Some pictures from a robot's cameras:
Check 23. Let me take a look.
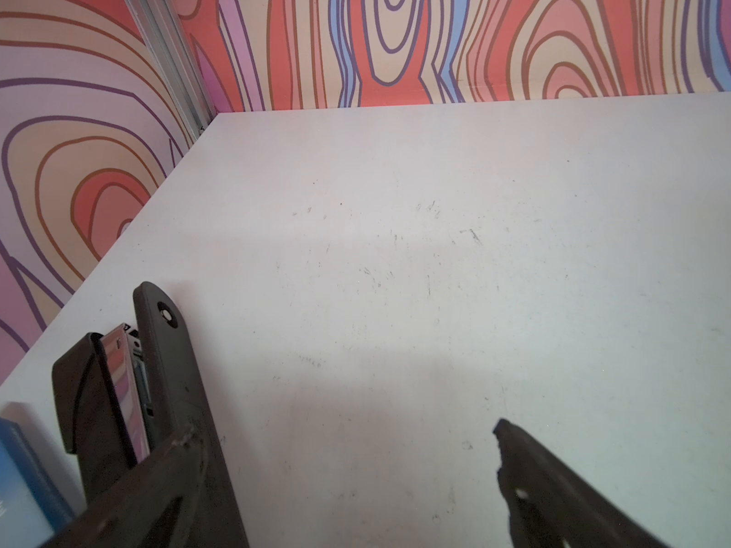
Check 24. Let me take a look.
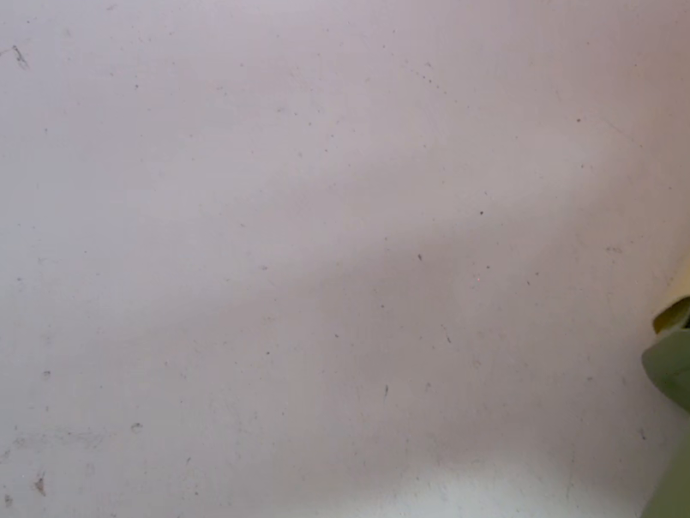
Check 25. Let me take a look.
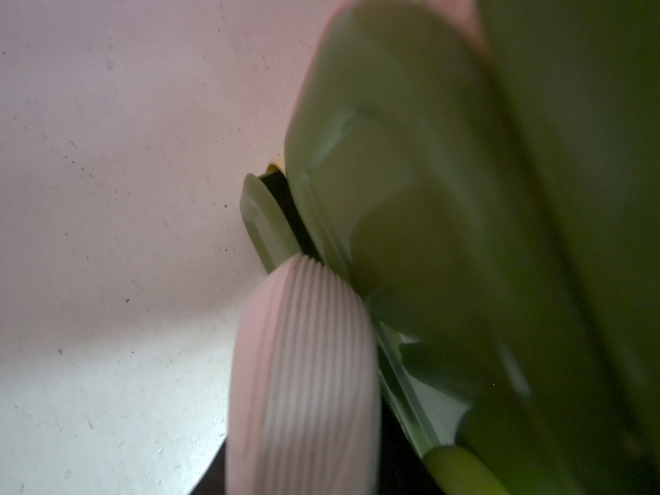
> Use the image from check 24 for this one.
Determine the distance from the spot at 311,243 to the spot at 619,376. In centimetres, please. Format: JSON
{"answer_cm": 14.9}
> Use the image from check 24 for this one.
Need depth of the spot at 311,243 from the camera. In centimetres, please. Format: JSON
{"answer_cm": 27.4}
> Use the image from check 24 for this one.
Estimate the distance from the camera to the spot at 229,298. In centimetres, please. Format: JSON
{"answer_cm": 27.1}
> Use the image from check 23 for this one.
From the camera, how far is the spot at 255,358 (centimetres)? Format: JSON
{"answer_cm": 18.7}
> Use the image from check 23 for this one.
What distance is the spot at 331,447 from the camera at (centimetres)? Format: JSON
{"answer_cm": 15.6}
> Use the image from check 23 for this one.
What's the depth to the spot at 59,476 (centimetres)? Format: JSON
{"answer_cm": 15.1}
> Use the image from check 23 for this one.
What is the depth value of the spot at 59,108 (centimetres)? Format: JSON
{"answer_cm": 25.2}
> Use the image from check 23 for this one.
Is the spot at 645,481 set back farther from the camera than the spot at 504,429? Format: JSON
{"answer": true}
